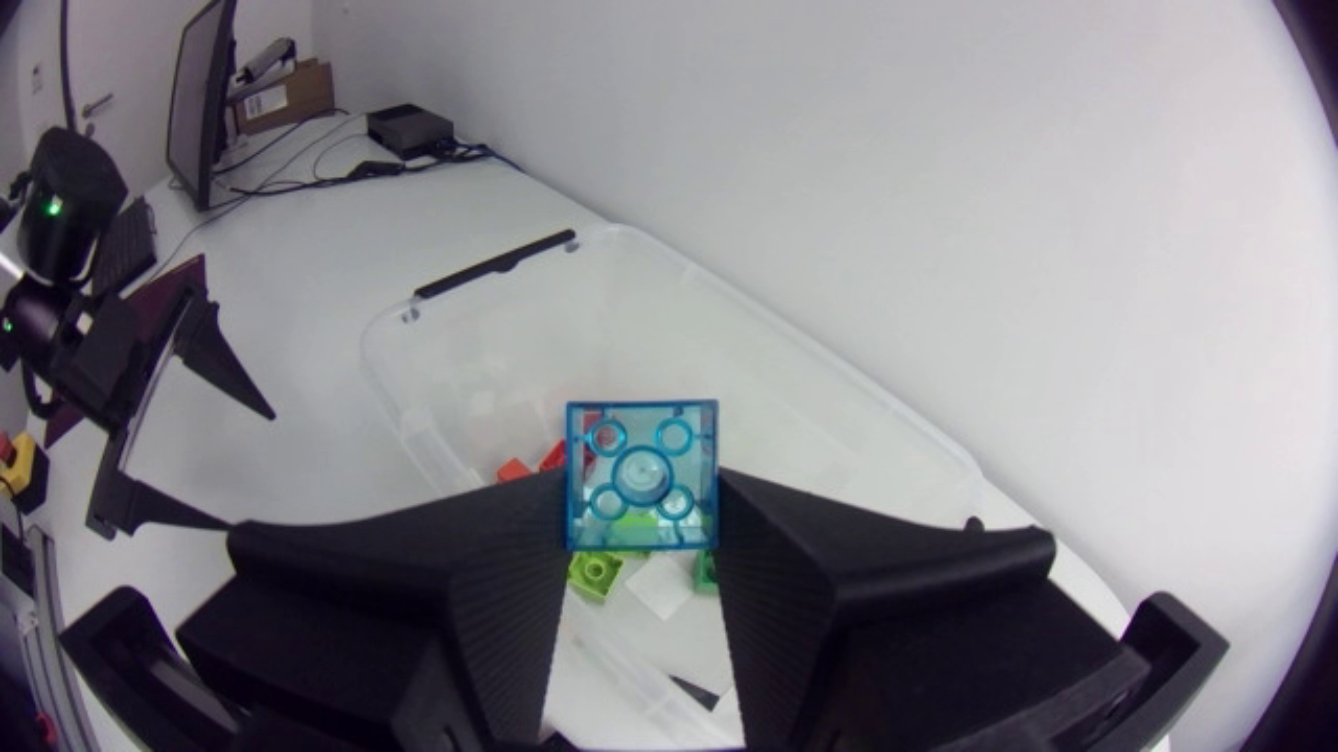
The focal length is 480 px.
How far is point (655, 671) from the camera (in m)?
0.121
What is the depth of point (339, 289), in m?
0.480
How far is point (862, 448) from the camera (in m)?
0.238
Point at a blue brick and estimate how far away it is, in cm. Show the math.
Position in the image: (642, 479)
Edge pixels: (565, 476), (718, 476)
Apparent size = 718 − 565 = 153 px
Real size ≈ 3.1 cm
Distance from the camera = focal length × real size / apparent size = 480 × 3.1 / 153 = 9.7 cm
